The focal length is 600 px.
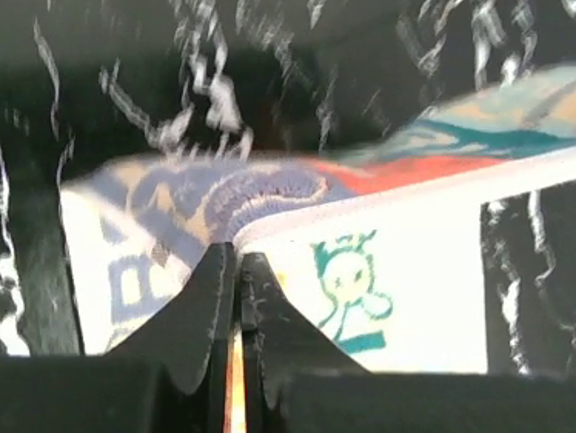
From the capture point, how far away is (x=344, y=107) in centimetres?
36.5

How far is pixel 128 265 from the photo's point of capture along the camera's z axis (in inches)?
12.14

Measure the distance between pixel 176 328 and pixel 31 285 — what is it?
224 mm

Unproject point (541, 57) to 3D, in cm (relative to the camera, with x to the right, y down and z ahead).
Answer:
(18.3, -11.6, 44.1)

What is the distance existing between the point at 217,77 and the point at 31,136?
10.4 cm

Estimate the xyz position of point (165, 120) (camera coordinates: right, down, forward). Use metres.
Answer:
(-0.065, -0.051, 0.314)

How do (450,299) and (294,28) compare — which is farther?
(450,299)

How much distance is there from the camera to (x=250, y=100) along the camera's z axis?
336 millimetres

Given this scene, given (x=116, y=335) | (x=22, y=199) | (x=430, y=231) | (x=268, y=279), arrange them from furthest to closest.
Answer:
(x=430, y=231)
(x=116, y=335)
(x=22, y=199)
(x=268, y=279)

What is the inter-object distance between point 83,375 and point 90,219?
0.916 ft

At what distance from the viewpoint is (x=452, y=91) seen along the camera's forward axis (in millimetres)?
404

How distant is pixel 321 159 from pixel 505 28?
0.583 feet

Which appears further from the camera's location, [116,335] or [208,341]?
[116,335]

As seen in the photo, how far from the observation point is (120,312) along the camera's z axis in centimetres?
30.8

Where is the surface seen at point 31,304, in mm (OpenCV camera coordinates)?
(-125, 43, 287)

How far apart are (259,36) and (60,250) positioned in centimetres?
16.0

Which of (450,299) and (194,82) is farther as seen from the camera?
(450,299)

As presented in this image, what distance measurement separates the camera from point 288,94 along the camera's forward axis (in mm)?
348

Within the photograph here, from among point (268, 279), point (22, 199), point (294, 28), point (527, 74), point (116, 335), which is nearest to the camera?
point (268, 279)

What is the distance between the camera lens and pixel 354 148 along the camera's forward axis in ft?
1.219

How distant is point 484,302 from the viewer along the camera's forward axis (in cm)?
42.4

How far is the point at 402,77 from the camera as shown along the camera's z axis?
1.263 feet

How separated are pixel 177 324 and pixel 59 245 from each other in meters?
0.221
